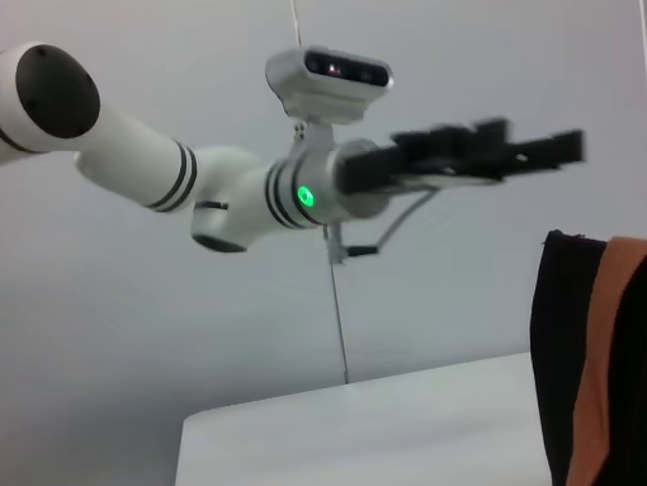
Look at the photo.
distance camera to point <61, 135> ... 48 cm
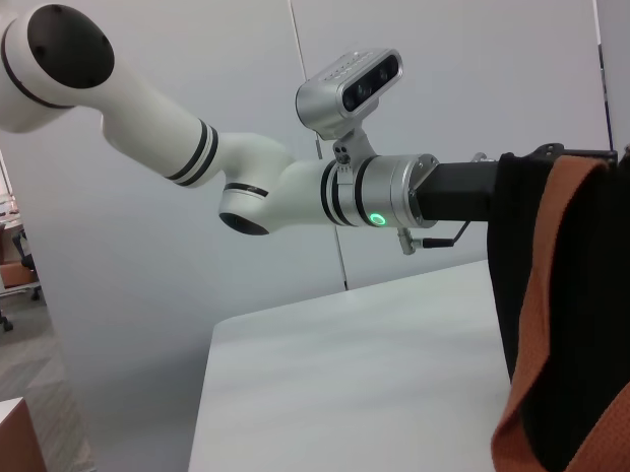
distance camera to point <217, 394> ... 61 cm
